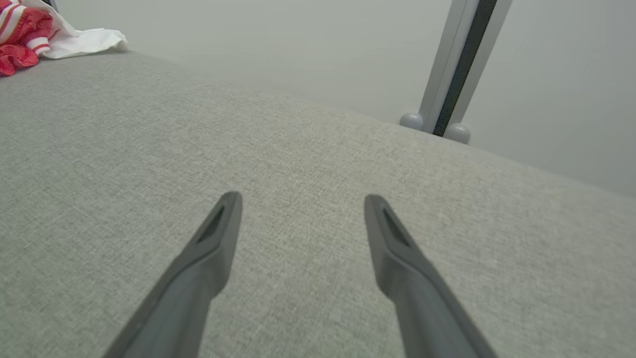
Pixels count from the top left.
Question: Is the camera more than 3 inches away from point column 517, row 291?
Answer: yes

Question: How big is the depth gap between the metal post at column 460, row 43 and point column 418, row 162?
Answer: Close to 9.9 inches.

Question: For my depth test, please say which of point column 300, row 347 and point column 332, row 42 is the farther object.
Answer: Point column 332, row 42 is deeper.

Question: Using depth, how far is the metal post at column 460, row 43 from point column 236, row 18?
Answer: Just about 16.1 inches.

